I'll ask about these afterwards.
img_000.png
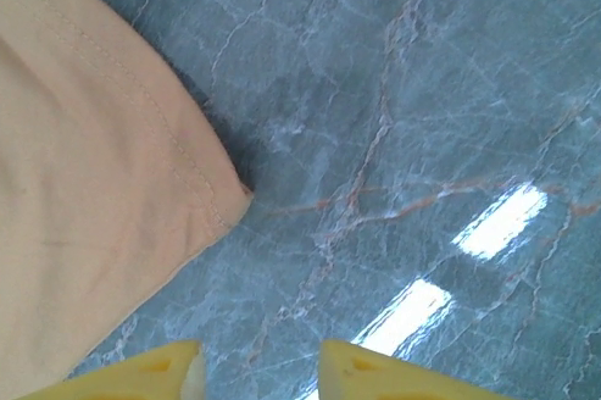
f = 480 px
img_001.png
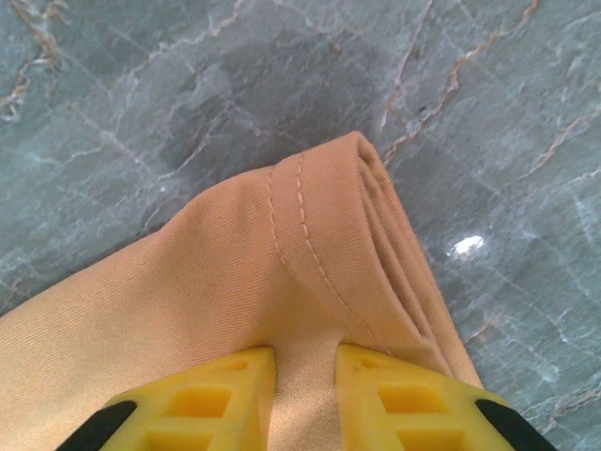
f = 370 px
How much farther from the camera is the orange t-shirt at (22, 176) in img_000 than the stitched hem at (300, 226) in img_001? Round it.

4 inches

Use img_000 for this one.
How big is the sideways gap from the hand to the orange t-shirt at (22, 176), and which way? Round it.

Left 3 inches

